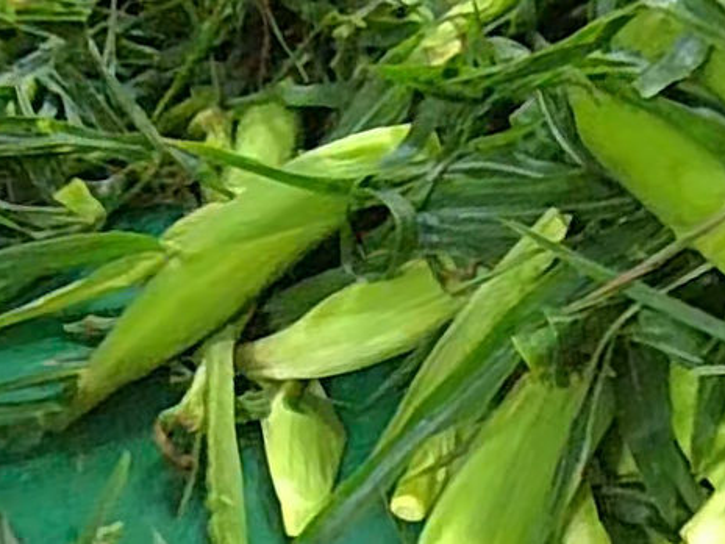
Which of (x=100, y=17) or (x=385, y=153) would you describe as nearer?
(x=385, y=153)

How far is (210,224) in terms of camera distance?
2.095 feet

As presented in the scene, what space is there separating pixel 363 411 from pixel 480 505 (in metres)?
0.148

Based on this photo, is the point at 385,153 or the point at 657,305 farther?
the point at 385,153

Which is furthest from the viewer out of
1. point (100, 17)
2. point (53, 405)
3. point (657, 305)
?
point (100, 17)

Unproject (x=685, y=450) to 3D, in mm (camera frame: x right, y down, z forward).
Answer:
(171, 95, 527)

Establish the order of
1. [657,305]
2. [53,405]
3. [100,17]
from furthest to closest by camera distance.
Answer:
[100,17] → [53,405] → [657,305]

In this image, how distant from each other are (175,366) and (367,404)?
12.8 cm

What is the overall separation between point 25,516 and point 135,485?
0.064 meters

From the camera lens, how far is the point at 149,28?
92.2cm

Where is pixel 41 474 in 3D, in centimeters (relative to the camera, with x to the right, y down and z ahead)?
(-19.7, 12.4, 62.0)

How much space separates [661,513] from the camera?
0.517m

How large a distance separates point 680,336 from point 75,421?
377mm

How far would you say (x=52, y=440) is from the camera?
2.096 feet

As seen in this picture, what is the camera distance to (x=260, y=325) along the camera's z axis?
68.3 centimetres

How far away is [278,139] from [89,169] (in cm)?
16.3

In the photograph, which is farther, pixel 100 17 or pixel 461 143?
pixel 100 17

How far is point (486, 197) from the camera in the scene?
583 millimetres

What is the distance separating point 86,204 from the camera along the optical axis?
735mm

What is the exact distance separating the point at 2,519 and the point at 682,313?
0.385m

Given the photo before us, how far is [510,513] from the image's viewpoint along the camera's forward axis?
19.54 inches

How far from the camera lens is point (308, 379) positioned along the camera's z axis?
0.634m

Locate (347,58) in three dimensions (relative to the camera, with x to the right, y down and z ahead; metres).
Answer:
(-0.011, -0.154, 0.726)
